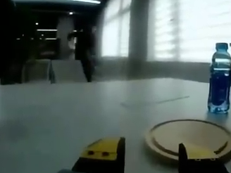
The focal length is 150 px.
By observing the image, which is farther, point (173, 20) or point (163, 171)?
point (173, 20)

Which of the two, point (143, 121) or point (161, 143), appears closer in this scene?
point (161, 143)

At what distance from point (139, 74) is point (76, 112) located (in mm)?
2332

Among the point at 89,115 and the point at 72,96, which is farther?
the point at 72,96

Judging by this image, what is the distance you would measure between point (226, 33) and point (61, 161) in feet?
5.49

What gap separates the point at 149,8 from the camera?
7.502 feet

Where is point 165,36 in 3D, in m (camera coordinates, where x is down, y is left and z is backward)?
(-0.733, -0.706, -2.015)

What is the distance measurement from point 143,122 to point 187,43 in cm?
167.2

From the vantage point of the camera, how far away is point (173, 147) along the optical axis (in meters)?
0.20

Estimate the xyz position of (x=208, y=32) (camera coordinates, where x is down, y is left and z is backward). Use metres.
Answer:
(-0.616, -1.016, -1.364)

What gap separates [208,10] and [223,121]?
1.60 metres

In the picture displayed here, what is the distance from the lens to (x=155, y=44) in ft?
7.27

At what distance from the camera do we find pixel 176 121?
30.5cm

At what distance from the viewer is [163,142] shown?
22.6 centimetres

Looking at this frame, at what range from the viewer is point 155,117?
1.240 ft

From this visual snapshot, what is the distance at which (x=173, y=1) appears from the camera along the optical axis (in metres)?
1.79

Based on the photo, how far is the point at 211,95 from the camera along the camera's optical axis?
0.37 meters
